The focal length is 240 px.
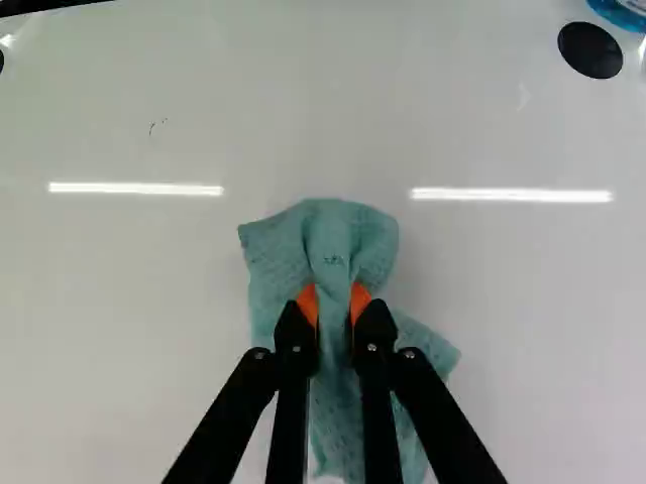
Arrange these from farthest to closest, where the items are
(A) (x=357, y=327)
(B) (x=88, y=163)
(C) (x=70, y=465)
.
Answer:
(B) (x=88, y=163), (C) (x=70, y=465), (A) (x=357, y=327)

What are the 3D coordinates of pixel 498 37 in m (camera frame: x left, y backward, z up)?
(-0.210, -0.296, 0.269)

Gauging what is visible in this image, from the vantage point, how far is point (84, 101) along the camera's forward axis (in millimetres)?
287

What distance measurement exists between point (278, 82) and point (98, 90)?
0.740ft

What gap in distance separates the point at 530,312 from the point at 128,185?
45.5 centimetres

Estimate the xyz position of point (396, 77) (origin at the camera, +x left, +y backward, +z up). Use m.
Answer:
(-0.077, -0.288, 0.209)

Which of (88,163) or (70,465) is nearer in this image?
(70,465)

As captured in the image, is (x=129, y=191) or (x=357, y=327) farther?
(x=129, y=191)

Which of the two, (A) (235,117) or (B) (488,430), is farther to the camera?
(A) (235,117)

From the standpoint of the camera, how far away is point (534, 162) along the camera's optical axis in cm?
26.9

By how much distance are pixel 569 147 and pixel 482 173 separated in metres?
0.11

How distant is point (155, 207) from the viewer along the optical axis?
26.5 cm

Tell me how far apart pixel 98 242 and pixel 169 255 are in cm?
8.3

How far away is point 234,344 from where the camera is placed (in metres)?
0.24

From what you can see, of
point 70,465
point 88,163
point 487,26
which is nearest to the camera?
point 70,465

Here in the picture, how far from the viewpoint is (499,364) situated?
23.6 centimetres

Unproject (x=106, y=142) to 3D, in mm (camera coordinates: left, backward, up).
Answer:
(266, -277, 127)

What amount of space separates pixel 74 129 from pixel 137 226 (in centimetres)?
15.7

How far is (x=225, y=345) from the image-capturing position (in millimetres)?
241

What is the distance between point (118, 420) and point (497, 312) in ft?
1.29

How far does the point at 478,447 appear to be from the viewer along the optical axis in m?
0.08

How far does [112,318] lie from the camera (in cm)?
24.6

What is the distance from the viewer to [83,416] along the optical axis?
0.23 meters
